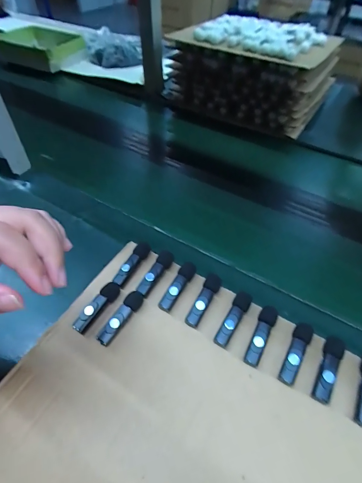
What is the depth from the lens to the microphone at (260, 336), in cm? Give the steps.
Opposite edges: (272, 306), (248, 364)
Actual span across the view ≈ 6.6 cm
Span in the image = sqrt((272 - 248)^2 + (364 - 306)^2) = 63 px
Focal length ≈ 290 px
Depth = focal length * actual span / span in the image = 290 * 6.6 / 63 = 30.4 cm
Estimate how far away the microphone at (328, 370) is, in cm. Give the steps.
Opposite edges: (337, 337), (318, 401)
Actual span across the view ≈ 6.5 cm
Span in the image = sqrt((337 - 318)^2 + (401 - 337)^2) = 67 px
Depth = focal length * actual span / span in the image = 290 * 6.5 / 67 = 28.1 cm
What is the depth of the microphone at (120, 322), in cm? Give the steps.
Opposite edges: (140, 293), (100, 343)
Actual span across the view ≈ 7.1 cm
Span in the image = sqrt((140 - 100)^2 + (343 - 293)^2) = 64 px
Depth = focal length * actual span / span in the image = 290 * 7.1 / 64 = 32.2 cm
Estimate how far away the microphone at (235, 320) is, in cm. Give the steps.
Opposite edges: (246, 293), (219, 346)
Actual span across the view ≈ 6.5 cm
Span in the image = sqrt((246 - 219)^2 + (346 - 293)^2) = 59 px
Depth = focal length * actual span / span in the image = 290 * 6.5 / 59 = 31.9 cm
